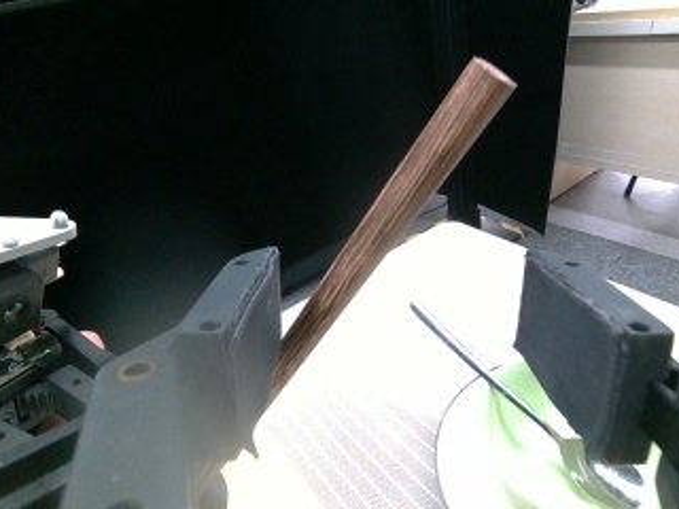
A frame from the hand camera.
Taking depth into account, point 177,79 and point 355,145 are 0.59 metres apart.
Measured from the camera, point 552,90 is 1.21 metres away.
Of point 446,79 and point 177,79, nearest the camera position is point 177,79.
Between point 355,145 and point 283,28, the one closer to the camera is point 283,28.
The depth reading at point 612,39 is 1.33 metres.
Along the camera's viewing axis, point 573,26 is 1.39 metres out.
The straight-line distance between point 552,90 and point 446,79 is 0.36 metres.
